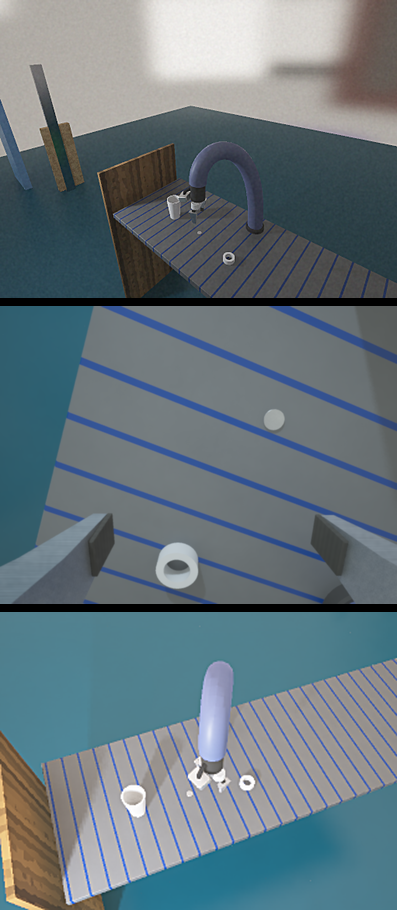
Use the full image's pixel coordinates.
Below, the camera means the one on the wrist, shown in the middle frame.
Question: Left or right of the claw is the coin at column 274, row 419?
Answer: right

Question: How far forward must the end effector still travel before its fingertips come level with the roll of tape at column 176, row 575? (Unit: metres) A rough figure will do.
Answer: 0.16 metres

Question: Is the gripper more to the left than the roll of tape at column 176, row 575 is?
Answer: no

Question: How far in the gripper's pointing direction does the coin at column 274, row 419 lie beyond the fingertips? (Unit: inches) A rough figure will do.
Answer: 6 inches

